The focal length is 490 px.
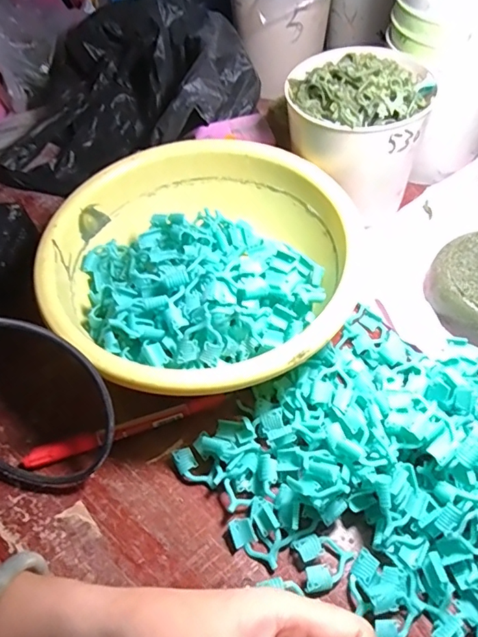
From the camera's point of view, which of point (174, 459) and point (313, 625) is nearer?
point (313, 625)

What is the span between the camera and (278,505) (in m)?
0.303

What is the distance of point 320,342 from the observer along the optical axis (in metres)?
0.300

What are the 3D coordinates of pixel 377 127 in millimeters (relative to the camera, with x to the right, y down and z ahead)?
(99, -136, 350)

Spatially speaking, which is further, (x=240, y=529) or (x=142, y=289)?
(x=142, y=289)

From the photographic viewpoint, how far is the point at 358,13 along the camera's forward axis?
0.542 metres

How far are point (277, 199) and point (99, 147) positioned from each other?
0.698 ft

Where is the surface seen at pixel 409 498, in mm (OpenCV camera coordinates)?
(101, 106, 289)

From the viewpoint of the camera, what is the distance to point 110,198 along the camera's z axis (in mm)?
408

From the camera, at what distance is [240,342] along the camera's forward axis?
325 mm

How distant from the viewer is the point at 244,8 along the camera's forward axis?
1.668 ft

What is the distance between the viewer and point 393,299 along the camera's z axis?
15.99 inches

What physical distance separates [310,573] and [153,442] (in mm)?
133

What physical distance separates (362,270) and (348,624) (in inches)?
10.43

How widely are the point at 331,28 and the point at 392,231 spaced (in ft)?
0.943

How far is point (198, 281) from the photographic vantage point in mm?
329

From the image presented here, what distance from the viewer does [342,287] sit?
1.056 feet

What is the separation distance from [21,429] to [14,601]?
0.489 feet

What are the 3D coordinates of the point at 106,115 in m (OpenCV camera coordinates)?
(-0.137, -0.210, 0.507)

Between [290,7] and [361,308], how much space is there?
0.325 m

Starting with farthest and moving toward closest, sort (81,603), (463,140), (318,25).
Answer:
(318,25) → (463,140) → (81,603)

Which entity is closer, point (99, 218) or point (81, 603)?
point (81, 603)

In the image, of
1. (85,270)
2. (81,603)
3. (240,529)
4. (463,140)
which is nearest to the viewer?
(81,603)
